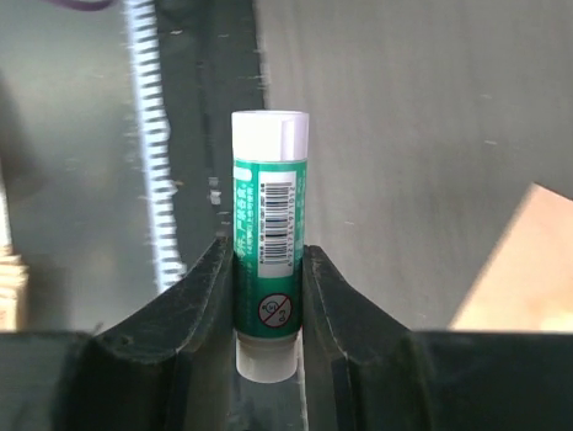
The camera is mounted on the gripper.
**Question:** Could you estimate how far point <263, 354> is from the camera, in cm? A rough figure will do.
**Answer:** 14 cm.

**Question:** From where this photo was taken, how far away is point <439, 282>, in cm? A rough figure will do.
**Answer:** 38 cm.

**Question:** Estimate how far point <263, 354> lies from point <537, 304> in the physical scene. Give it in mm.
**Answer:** 297 mm.

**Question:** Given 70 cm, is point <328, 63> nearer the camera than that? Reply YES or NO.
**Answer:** YES.

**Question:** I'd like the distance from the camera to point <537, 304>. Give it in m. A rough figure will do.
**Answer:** 0.36 m.

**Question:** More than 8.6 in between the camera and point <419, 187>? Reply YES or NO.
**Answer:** YES.

